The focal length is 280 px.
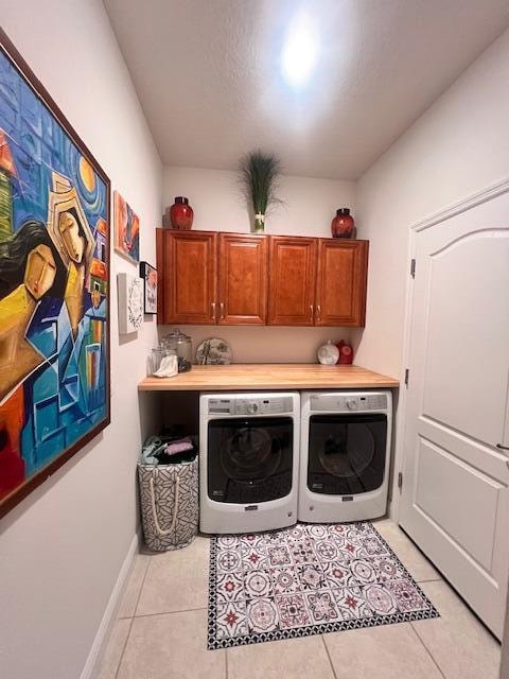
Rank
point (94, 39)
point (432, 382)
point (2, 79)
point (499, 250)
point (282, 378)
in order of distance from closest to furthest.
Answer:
point (2, 79), point (94, 39), point (499, 250), point (432, 382), point (282, 378)

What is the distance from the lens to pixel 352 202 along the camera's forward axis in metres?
2.69

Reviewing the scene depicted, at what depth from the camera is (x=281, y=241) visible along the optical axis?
2.38m

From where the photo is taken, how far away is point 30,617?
739 millimetres

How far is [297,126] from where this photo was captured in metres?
1.90

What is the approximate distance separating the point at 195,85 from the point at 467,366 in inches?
83.0

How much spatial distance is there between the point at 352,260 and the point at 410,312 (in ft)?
2.62

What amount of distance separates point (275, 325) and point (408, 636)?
194cm

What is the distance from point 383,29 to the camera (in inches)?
49.5

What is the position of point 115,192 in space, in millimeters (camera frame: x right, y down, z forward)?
(-637, -670, 1290)

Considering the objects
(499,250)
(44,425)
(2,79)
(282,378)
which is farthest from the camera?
(282,378)

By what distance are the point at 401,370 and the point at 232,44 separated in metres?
2.06

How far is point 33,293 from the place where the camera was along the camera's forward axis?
2.31 feet

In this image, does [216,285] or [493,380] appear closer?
[493,380]

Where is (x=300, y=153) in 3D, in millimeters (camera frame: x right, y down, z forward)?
(363, -1465, 2225)

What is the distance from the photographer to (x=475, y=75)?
140 cm

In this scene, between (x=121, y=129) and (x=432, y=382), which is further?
(x=432, y=382)

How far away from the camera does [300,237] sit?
7.82ft

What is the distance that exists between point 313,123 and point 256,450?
2199mm

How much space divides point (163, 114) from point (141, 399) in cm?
184

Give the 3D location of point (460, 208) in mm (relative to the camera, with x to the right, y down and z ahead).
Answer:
(1080, -686, 1479)

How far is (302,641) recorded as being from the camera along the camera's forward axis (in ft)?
4.09

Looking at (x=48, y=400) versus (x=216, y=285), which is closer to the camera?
(x=48, y=400)
